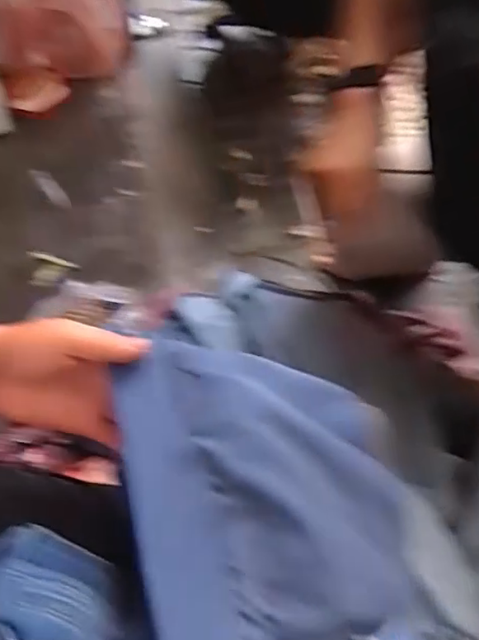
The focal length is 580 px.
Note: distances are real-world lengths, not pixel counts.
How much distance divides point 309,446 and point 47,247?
0.83 metres

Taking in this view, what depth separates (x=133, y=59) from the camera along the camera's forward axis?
4.041ft

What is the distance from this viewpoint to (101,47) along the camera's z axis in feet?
3.60

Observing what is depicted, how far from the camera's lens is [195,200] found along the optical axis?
1125mm

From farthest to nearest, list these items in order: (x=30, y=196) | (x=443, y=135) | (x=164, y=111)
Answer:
(x=164, y=111) → (x=30, y=196) → (x=443, y=135)

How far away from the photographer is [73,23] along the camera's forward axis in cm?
105.1

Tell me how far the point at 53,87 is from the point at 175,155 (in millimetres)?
291

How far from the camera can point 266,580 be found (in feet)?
1.06

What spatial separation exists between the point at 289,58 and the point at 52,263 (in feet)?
2.18

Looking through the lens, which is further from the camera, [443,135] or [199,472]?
[443,135]

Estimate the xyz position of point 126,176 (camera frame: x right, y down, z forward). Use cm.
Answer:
(-21.5, -27.1, 108.2)

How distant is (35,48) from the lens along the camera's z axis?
1091mm

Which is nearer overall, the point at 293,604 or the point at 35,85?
the point at 293,604

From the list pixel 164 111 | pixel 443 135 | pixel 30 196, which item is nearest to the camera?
pixel 443 135

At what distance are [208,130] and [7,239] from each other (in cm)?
47.1

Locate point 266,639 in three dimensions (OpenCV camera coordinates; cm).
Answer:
(1.4, 16.9, 31.0)

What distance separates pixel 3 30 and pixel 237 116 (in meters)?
0.48

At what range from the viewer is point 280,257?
3.639 ft

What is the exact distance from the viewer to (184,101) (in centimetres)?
125.6

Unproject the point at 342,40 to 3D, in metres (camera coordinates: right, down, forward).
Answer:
(0.199, -0.544, 1.155)

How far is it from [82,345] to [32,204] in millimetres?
760

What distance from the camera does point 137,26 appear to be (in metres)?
1.24

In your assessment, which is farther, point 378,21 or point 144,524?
point 378,21
